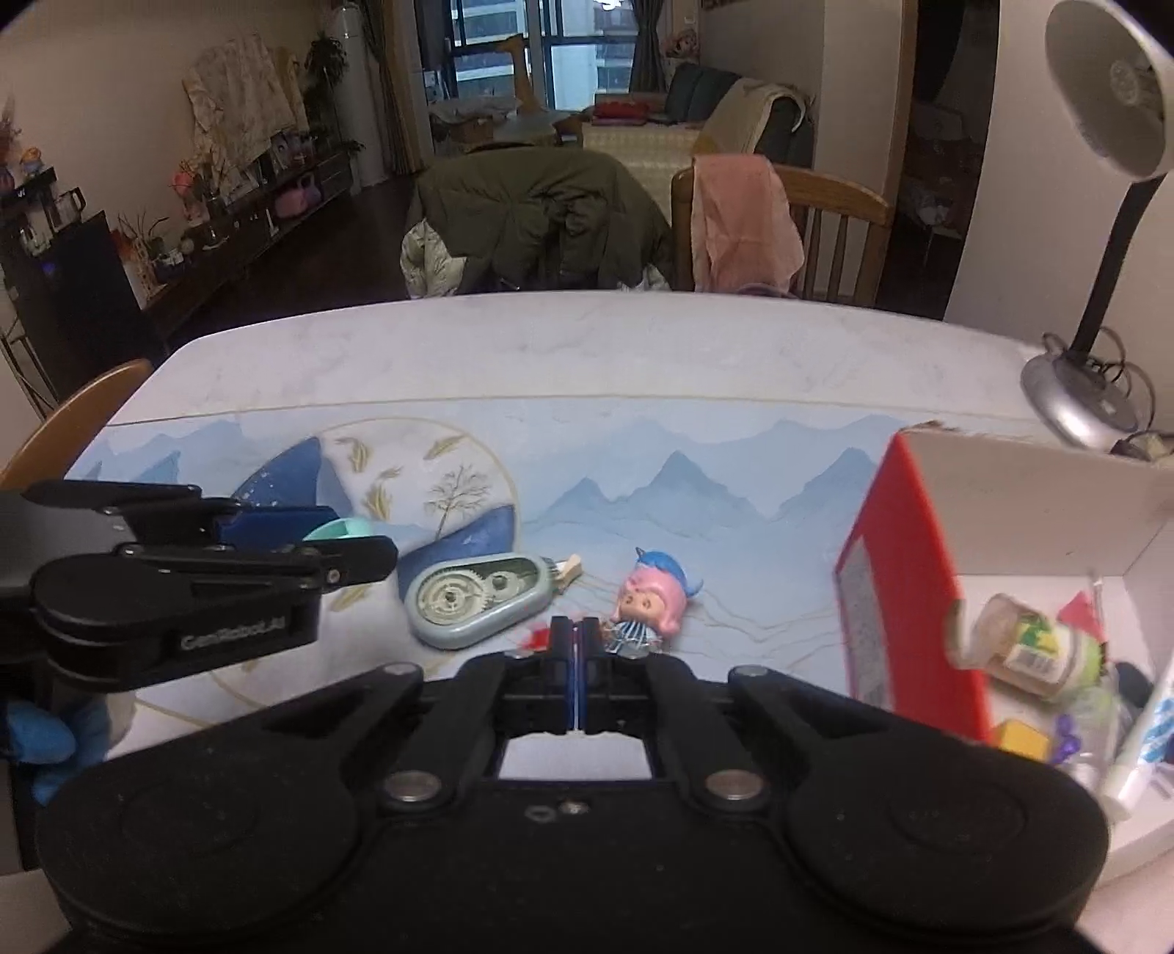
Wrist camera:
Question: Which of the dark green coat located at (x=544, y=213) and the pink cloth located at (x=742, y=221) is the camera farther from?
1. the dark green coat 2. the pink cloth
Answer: 1

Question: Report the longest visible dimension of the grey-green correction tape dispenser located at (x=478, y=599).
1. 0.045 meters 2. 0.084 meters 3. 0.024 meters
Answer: 2

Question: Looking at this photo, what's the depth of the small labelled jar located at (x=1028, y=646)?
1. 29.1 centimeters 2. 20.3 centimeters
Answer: 2

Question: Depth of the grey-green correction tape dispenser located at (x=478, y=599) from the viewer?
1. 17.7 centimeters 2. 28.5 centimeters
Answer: 2

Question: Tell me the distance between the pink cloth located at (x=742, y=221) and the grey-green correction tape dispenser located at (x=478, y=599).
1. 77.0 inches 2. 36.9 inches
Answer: 2

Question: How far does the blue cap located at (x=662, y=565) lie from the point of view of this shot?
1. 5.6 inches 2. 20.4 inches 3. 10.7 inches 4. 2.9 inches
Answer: 3

